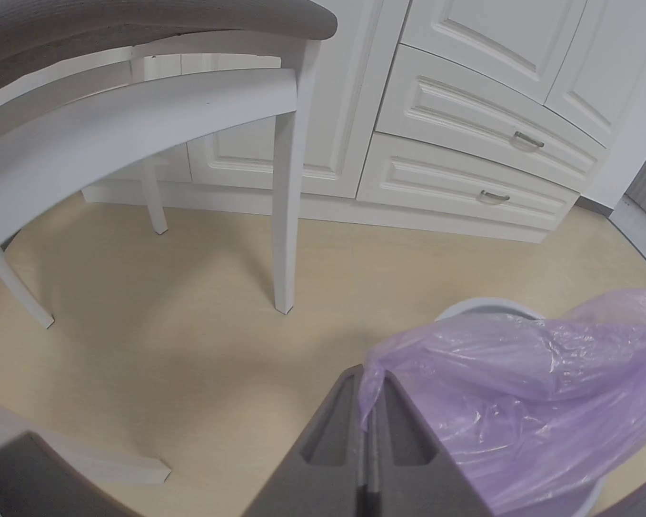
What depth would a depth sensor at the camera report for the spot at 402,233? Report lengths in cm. 66.9 centimetres
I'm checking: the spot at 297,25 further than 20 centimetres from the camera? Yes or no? no
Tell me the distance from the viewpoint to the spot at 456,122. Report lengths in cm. 44.0 centimetres
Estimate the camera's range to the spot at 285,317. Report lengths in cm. 45.3 centimetres
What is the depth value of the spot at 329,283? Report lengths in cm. 52.0 centimetres
